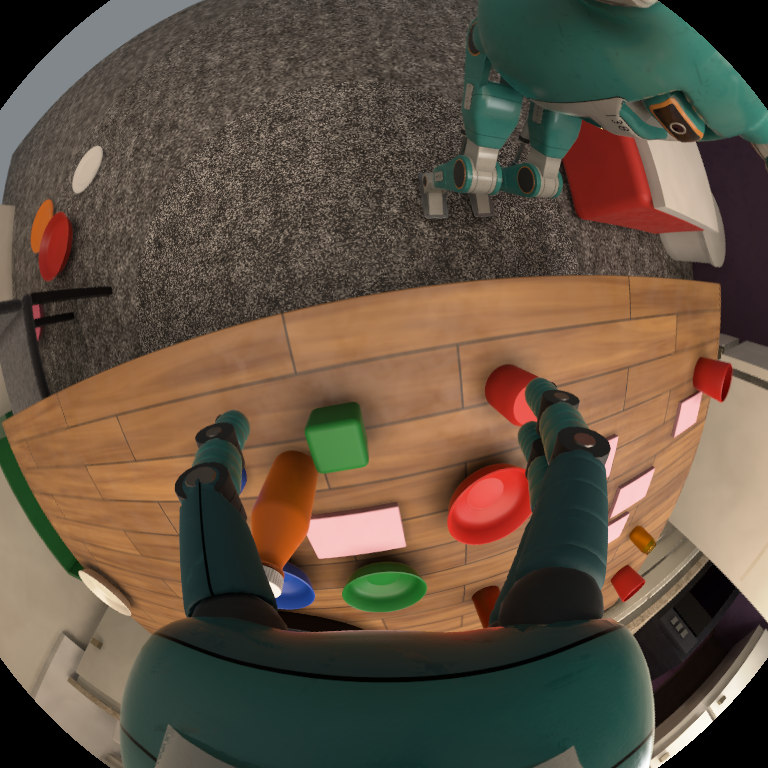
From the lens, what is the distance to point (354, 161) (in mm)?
865

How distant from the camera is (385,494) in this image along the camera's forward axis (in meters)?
0.365

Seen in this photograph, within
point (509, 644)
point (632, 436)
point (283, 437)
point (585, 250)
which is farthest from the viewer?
point (585, 250)

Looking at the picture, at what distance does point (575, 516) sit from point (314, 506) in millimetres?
375

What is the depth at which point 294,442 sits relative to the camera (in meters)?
0.330

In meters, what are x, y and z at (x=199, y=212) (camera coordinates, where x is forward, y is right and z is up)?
(0.850, -0.762, 0.709)

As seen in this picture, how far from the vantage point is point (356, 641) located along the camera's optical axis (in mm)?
26

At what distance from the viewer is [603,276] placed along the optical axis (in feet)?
0.991

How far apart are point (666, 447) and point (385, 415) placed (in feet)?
2.283

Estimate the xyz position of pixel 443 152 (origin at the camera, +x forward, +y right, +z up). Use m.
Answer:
(0.874, 0.243, 0.945)

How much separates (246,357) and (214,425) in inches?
8.23

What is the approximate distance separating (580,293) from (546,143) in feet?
1.604

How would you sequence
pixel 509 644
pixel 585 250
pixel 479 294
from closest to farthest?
pixel 509 644 < pixel 479 294 < pixel 585 250

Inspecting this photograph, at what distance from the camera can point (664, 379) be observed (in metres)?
0.369

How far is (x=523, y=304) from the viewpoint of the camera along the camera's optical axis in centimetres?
30.6

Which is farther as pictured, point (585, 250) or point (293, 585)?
point (585, 250)

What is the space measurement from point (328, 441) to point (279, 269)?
0.919m

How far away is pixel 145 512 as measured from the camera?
34.9 centimetres

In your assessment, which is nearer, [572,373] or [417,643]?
[417,643]

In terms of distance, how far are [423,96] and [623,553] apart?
74.42 inches

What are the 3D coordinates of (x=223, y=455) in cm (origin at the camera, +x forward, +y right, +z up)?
(9.0, -5.8, -2.6)

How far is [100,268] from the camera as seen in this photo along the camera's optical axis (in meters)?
0.827
